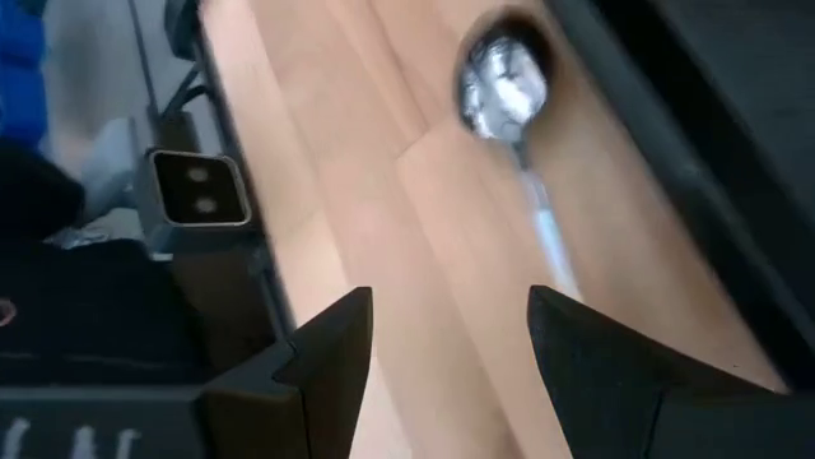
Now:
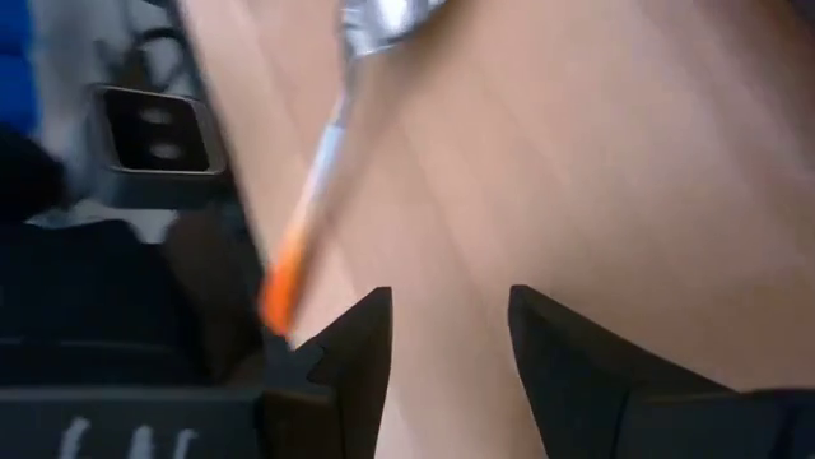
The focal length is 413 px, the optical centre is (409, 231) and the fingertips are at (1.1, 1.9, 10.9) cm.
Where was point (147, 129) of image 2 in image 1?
[189, 186]
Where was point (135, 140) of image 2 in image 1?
[180, 197]
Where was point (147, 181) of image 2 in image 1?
[193, 233]
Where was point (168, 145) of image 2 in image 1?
[207, 200]
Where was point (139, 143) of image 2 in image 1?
[183, 199]
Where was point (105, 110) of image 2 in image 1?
[155, 171]
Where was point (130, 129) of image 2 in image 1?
[175, 187]
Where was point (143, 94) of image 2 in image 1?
[187, 156]
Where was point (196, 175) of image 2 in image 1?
[233, 226]
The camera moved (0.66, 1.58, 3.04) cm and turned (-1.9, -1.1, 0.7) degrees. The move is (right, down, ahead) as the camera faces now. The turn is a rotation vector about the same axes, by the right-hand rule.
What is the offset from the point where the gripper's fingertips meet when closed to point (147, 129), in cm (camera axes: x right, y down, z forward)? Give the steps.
Same point in image 1: (189, 186)
Lens distortion: small
Without the rotation = (189, 186) rotated by (1.9, 1.1, -0.7) degrees = (198, 175)
Parallax in x = 198 - 147 = 51 px
Pixels from centre = 198 - 409 = -211 px
Depth = (focal length * move right - pixels from centre * move ahead) / parallax = (413 * 0.66 - (-211) * 3.04) / 51 = (272.58 - (-641.44)) / 51 = 914.02 / 51 = 17.9 cm
Right of the camera ≈ -11.5 cm
Down from the camera ≈ -4.5 cm
Offset = (right, down, depth) - fingertips = (-11.5, -4.5, 17.9) - (1.1, 1.9, 10.9) = (-12.6, -6.4, 7.0) cm
Is that point where the fingertips would close? no
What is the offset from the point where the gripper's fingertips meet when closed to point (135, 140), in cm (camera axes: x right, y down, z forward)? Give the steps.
Same point in image 1: (180, 197)
Lens distortion: small
Without the rotation = (180, 197) rotated by (1.9, 1.1, -0.7) degrees = (189, 186)
Parallax in x = 189 - 135 = 54 px
Pixels from centre = 189 - 409 = -220 px
Depth = (focal length * move right - pixels from centre * move ahead) / parallax = (413 * 0.66 - (-220) * 3.04) / 54 = (272.58 - (-668.8)) / 54 = 941.38 / 54 = 17.4 cm
Right of the camera ≈ -11.7 cm
Down from the camera ≈ -3.9 cm
Offset = (right, down, depth) - fingertips = (-11.7, -3.9, 17.4) - (1.1, 1.9, 10.9) = (-12.8, -5.8, 6.5) cm
Is that point where the fingertips would close? no
